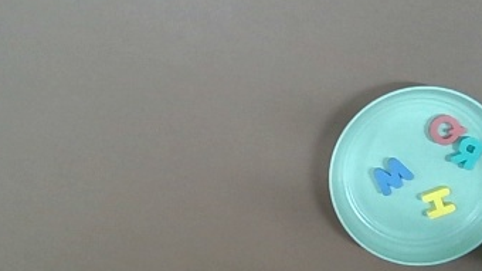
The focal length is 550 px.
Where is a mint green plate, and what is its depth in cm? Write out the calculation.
Location: (393, 226)
Opposite edges: (422, 87), (422, 264)
Size in the image = 264 − 87 = 177 px
Actual size ≈ 19.7 cm
Depth = focal length × actual size / size in the image = 550 × 19.7 / 177 = 61.2 cm
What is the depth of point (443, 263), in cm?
63.5
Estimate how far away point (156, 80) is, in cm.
60.9
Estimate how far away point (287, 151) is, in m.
0.618
